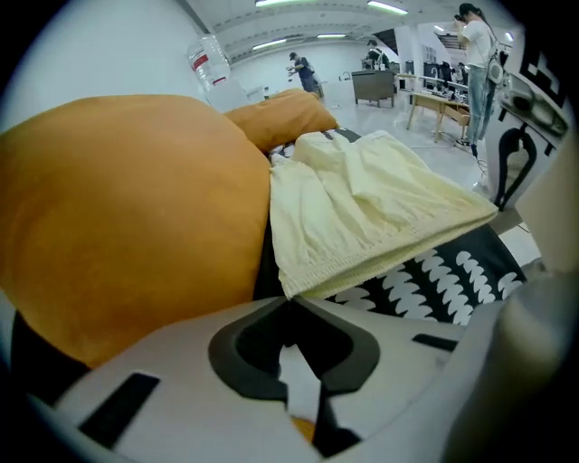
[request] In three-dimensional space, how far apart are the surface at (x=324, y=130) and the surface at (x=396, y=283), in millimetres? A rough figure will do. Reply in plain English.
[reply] The direct distance between the surface at (x=324, y=130) and the surface at (x=396, y=283) works out to 631 millimeters.
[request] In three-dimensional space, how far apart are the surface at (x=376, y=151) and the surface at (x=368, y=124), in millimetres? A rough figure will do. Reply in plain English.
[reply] The direct distance between the surface at (x=376, y=151) and the surface at (x=368, y=124) works out to 2044 millimeters.
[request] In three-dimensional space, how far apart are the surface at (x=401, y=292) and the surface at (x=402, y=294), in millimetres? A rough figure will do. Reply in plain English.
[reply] The direct distance between the surface at (x=401, y=292) and the surface at (x=402, y=294) works out to 3 millimeters.
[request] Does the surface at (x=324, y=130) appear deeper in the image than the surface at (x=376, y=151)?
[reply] Yep.
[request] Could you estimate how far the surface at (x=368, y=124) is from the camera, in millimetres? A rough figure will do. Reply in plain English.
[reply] Along the camera's viewing axis, the surface at (x=368, y=124) is 1506 millimeters out.
